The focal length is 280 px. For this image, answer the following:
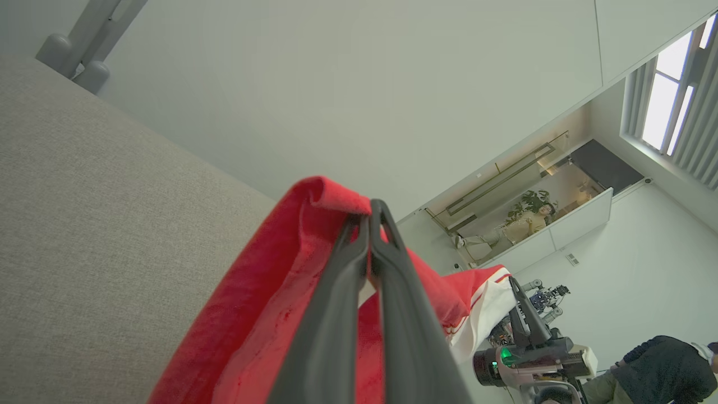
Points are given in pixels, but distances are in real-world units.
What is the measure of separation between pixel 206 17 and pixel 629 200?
4.14 m

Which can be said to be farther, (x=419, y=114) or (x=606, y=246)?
(x=606, y=246)

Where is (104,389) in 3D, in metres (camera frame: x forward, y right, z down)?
(0.185, -0.186, 0.142)

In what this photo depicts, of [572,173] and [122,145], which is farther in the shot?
[572,173]

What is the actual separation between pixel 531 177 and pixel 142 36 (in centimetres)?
415.4

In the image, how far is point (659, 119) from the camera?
244.0 centimetres

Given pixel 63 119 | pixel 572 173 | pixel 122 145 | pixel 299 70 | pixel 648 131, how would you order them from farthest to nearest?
pixel 572 173, pixel 648 131, pixel 299 70, pixel 122 145, pixel 63 119

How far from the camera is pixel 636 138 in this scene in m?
2.84

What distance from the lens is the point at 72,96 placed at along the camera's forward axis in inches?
11.63

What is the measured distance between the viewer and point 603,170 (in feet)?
10.60

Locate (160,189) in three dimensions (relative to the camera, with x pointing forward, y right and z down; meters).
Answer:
(0.317, -0.234, -0.005)

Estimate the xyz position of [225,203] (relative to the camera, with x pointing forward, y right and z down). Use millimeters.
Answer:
(389, -192, 14)

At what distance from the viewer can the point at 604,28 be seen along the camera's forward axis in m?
0.69

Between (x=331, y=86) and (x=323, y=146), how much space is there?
16.6cm

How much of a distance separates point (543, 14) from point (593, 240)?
3.32 meters

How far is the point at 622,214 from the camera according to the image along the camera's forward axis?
2.93 m

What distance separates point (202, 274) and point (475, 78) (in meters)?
0.75

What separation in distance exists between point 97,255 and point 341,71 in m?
0.56

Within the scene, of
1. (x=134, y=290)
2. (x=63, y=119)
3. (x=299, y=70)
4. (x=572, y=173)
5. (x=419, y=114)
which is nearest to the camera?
(x=134, y=290)

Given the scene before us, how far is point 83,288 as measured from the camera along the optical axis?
0.21 m

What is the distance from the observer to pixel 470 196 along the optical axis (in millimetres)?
3650

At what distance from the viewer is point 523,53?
691mm
